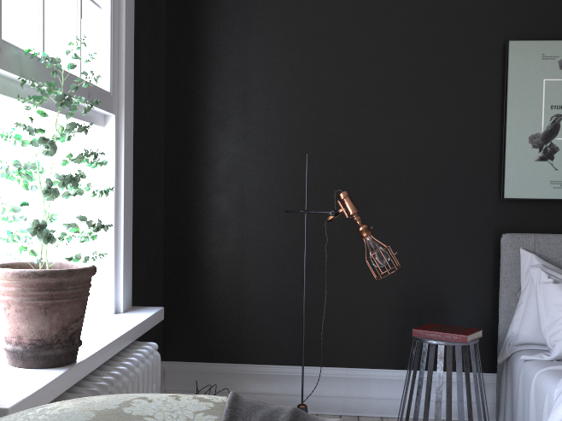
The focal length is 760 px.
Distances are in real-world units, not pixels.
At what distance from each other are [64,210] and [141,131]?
3.33 ft

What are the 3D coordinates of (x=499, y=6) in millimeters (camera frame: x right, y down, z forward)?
(1466, -1372, 5200)

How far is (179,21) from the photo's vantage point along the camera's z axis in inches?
210

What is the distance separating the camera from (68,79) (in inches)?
120

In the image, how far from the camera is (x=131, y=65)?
389cm

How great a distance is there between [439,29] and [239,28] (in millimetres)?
1366

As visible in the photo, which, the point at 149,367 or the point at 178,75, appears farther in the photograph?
the point at 178,75

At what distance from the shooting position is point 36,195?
3.84m

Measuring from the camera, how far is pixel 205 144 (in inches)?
210

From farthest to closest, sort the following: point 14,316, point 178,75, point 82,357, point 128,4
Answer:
point 178,75, point 128,4, point 82,357, point 14,316

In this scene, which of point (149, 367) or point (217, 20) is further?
point (217, 20)

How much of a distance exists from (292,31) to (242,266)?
167 centimetres

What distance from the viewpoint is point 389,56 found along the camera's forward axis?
5.25 m

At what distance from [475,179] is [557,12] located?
1.23m

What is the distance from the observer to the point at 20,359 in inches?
99.1

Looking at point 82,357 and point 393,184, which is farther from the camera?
point 393,184

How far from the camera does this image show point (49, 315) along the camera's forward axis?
2499mm

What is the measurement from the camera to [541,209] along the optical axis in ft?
17.1

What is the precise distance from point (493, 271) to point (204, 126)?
7.32 feet

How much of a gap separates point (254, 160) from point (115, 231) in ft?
5.75

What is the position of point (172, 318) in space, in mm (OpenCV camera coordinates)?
(-779, 775, 5366)

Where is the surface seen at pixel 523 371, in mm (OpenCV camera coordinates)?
(1430, 952, 4487)

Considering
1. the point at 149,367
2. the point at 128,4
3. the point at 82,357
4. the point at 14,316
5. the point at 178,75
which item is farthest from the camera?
the point at 178,75
